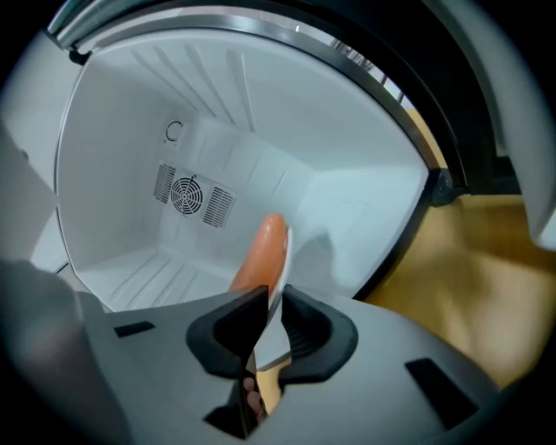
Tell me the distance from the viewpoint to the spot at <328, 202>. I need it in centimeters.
About 19.3 centimeters.
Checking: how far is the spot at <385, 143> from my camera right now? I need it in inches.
Somewhere near 3.2 inches.
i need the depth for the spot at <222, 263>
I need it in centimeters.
Roughly 32.3 centimeters.
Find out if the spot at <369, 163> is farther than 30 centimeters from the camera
Nope
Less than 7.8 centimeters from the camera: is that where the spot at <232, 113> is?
Nope
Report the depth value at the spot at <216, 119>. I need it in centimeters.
The camera is 20.6 centimeters from the spot at <216, 119>.
